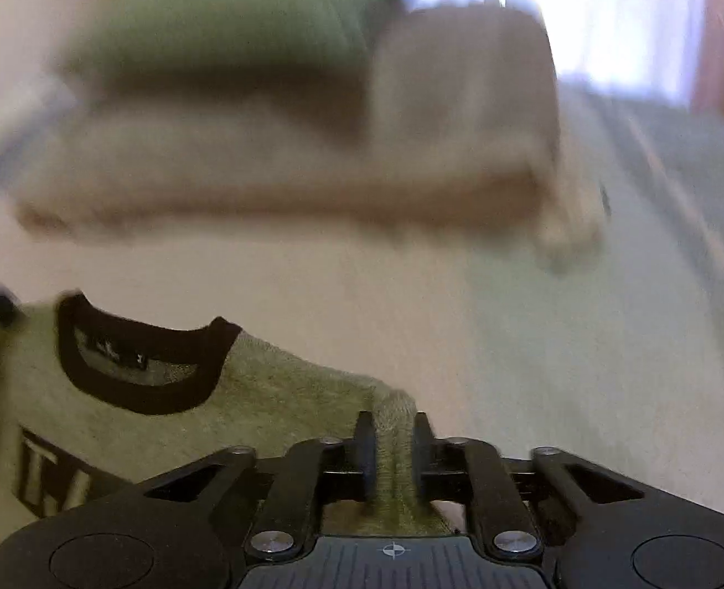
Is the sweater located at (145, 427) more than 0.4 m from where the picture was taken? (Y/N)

N

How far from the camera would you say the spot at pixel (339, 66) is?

Around 0.308 m

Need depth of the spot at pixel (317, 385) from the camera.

Around 0.173 m

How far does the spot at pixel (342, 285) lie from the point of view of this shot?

Around 0.289 m

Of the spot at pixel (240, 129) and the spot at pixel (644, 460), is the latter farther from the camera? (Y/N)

N

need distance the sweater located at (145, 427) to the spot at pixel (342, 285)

Around 0.163 m

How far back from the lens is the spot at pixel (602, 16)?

Around 0.877 m

